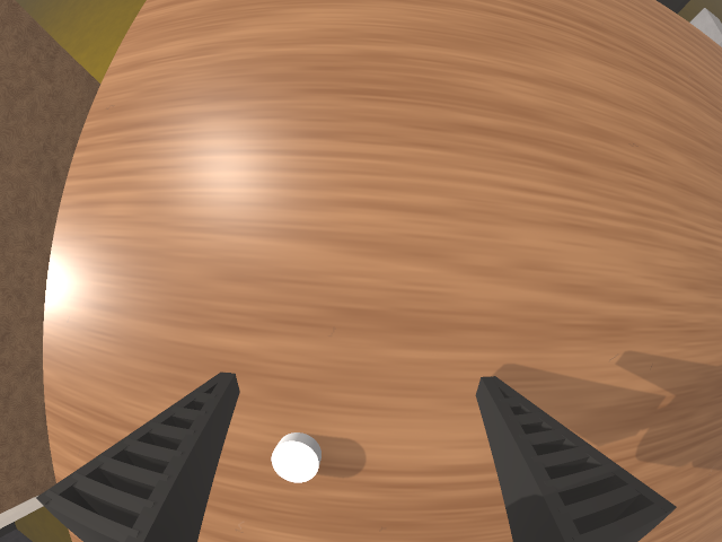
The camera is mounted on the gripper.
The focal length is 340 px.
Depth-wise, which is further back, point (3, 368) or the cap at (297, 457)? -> point (3, 368)
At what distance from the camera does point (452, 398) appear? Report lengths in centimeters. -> 14.3 centimeters
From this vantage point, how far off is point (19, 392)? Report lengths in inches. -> 12.5 inches
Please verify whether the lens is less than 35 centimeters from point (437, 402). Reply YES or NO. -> YES
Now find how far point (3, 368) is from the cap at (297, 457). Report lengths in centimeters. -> 54.5 centimeters
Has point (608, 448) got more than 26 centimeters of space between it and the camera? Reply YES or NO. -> NO
